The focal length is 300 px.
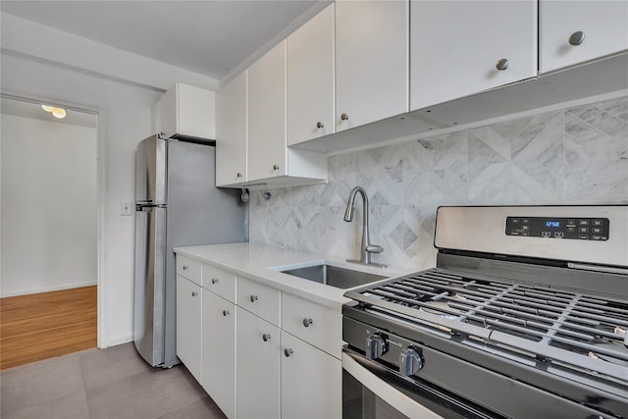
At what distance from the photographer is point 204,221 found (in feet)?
7.68

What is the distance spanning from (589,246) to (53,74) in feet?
11.1

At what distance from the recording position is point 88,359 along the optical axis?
7.52ft

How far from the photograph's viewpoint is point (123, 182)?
259cm

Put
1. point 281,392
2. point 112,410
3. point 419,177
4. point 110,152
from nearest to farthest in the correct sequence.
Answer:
point 281,392 < point 419,177 < point 112,410 < point 110,152

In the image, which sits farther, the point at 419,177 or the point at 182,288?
the point at 182,288

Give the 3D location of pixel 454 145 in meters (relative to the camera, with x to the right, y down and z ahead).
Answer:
(0.59, -0.27, 1.24)

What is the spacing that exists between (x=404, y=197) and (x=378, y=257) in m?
0.34

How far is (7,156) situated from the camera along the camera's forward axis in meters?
3.83

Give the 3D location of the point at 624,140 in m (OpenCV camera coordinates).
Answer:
(0.91, -0.20, 0.86)

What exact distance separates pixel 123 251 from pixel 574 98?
3.09 meters

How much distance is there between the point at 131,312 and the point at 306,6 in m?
2.83

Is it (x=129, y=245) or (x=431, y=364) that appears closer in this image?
(x=431, y=364)

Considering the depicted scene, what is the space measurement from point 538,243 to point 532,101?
0.46 metres

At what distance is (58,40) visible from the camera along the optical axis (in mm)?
2201

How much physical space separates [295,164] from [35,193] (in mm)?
4412

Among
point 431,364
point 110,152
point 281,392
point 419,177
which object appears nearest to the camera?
point 431,364

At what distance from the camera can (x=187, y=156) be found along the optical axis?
2242mm

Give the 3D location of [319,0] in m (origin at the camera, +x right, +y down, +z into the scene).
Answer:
(0.03, -1.34, 1.90)

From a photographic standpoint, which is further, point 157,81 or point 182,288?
point 157,81

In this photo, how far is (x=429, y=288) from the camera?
2.98 ft

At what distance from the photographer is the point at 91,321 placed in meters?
3.08

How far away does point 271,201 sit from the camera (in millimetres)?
2346
